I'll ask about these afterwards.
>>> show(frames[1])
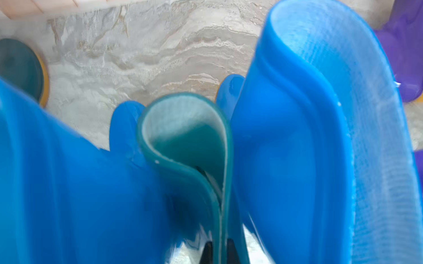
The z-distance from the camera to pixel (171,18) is 405 millimeters.
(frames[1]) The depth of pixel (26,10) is 412 millimeters.
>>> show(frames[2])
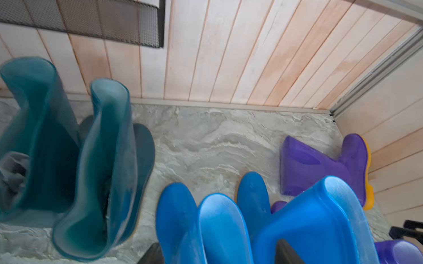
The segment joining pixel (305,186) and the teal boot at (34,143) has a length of 547 millimeters.
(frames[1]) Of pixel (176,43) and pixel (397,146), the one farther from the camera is pixel (176,43).
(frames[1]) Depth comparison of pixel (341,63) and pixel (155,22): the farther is pixel (155,22).
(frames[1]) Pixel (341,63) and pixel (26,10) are 578 millimeters apart.
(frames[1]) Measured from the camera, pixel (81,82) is 368 millimeters away.
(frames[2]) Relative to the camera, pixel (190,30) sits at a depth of 448 millimeters.
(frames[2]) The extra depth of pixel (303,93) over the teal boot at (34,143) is 513 millimeters.
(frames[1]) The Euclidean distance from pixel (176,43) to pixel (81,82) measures 189 millimeters.
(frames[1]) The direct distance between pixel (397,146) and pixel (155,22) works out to 433 millimeters.
